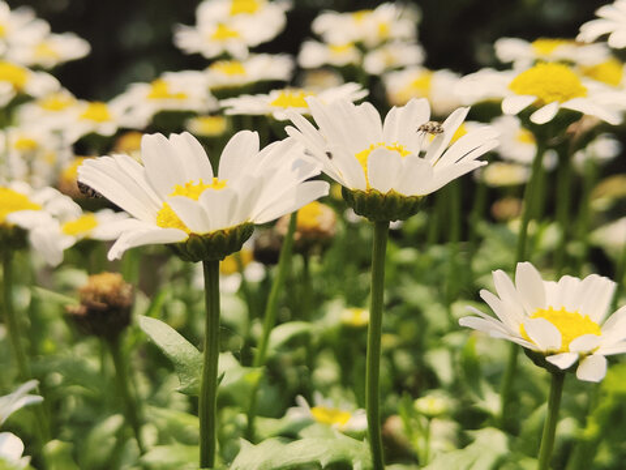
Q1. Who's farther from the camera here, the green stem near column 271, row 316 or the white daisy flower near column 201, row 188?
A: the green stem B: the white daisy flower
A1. A: the green stem

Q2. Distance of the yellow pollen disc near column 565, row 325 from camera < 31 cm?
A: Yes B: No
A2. A: Yes

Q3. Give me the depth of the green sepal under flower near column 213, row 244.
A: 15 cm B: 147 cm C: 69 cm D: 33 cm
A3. A: 15 cm

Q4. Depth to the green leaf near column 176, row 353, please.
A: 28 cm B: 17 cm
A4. B: 17 cm

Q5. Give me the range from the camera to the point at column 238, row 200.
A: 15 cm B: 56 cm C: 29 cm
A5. A: 15 cm

